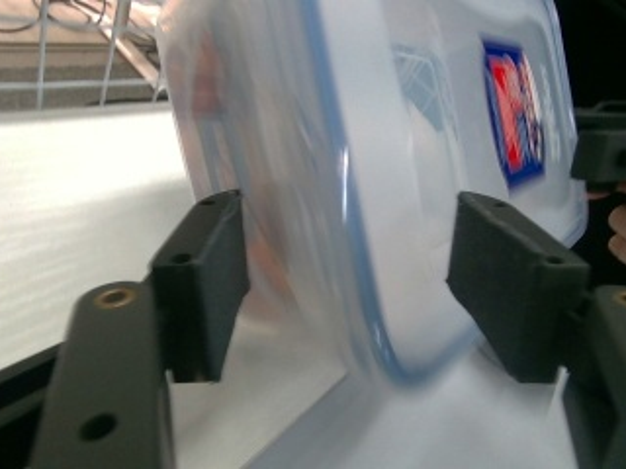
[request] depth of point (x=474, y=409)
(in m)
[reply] 0.45
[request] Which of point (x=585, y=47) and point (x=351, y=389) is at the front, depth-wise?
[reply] point (x=351, y=389)
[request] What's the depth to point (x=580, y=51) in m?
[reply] 1.02
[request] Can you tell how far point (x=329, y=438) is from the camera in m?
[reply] 0.35
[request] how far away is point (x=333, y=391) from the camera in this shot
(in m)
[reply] 0.38
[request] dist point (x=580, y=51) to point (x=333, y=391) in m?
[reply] 1.08
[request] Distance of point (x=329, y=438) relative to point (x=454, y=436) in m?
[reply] 0.14
